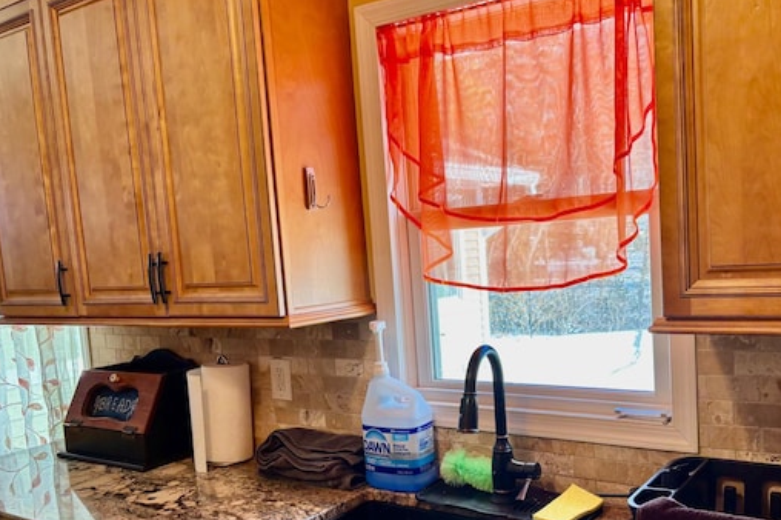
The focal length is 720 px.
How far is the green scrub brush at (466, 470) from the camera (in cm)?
171.1
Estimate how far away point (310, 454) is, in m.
1.875
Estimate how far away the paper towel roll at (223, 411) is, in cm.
205.3
